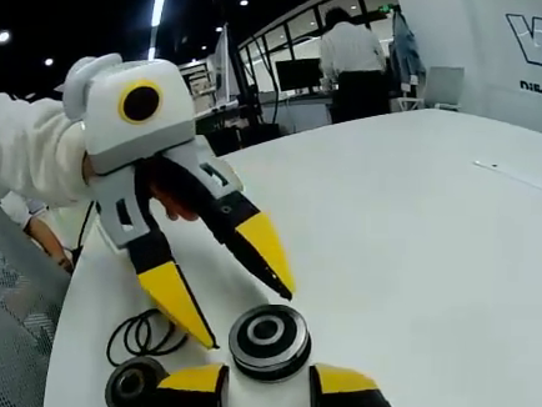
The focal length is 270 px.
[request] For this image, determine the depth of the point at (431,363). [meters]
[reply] approx. 0.097m
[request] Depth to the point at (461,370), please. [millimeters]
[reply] approx. 87mm
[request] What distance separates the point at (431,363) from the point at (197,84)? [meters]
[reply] approx. 5.002m
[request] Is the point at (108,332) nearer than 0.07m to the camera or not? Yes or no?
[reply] no
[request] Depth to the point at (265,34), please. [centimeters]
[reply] approx. 440.6cm
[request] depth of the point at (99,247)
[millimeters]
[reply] approx. 313mm
